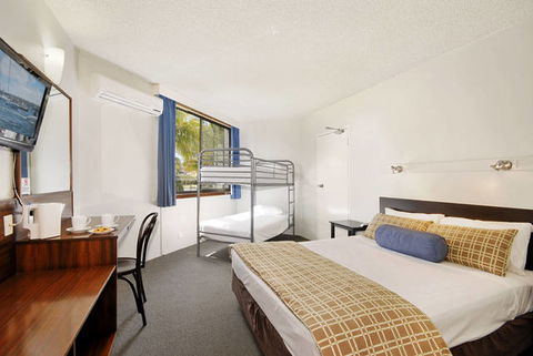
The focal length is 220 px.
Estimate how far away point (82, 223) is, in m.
1.718
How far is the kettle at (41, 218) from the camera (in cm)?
157.7
